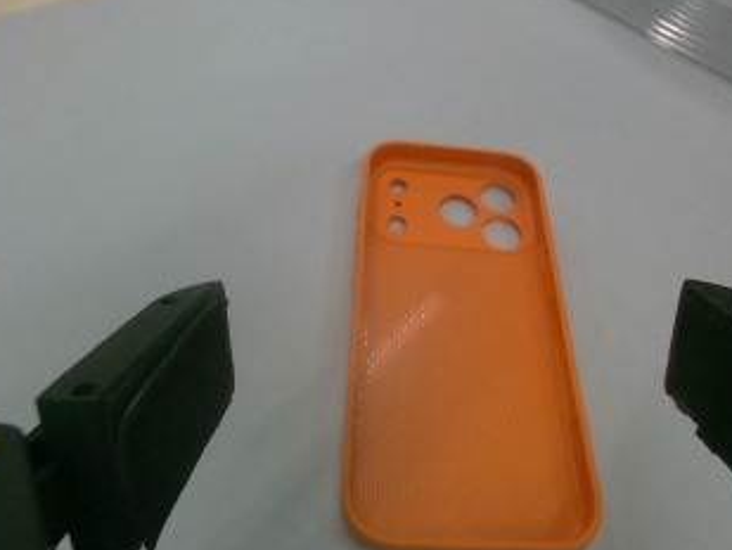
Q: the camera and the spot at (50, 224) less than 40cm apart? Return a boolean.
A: true
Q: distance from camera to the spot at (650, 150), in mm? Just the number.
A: 255
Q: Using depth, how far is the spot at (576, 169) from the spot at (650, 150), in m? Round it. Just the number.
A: 0.05
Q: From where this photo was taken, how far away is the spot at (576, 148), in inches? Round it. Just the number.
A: 10
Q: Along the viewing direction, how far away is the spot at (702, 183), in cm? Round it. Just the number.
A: 24
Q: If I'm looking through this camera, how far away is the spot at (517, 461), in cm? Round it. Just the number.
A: 16
